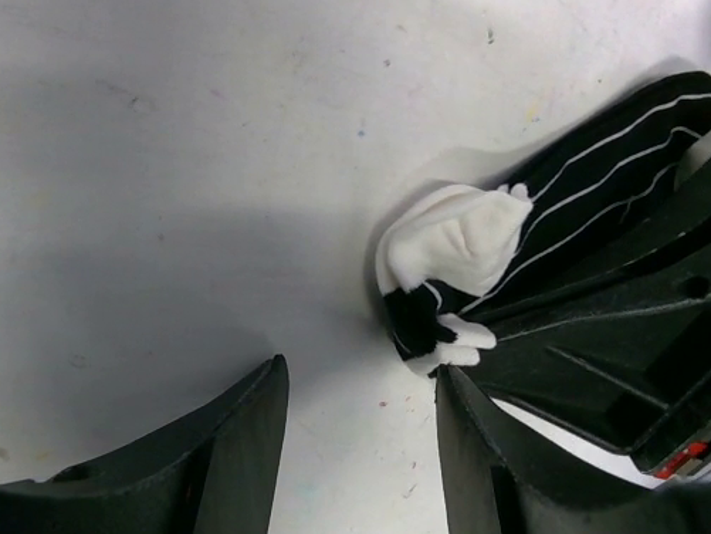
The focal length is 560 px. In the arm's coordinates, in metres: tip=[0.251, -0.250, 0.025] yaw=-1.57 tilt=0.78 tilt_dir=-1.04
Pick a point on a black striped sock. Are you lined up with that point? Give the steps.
Black striped sock: pixel (598, 176)
Where the gripper would land if lowered straight down: (324, 346)
Error right in the image ≈ 0.109 m
Error up in the image ≈ 0.033 m
Image right, in the arm's axes = (cos(yaw), sin(yaw)) = (cos(-1.57), sin(-1.57)) = (0.001, -1.000)
Image up, in the arm's axes = (-sin(yaw), cos(yaw)) = (1.000, 0.001)
Move = error right * image right + error up * image up = 0.109 * (0.001, -1.000) + 0.033 * (1.000, 0.001) = (0.033, -0.109) m
Target = tip + move = (0.251, -0.250) + (0.033, -0.109) = (0.284, -0.359) m
Distance to move = sqrt(0.033^2 + (-0.109)^2) = 0.114 m
Lined up (within 0.02 m)? 0.114 >= 0.02, so no
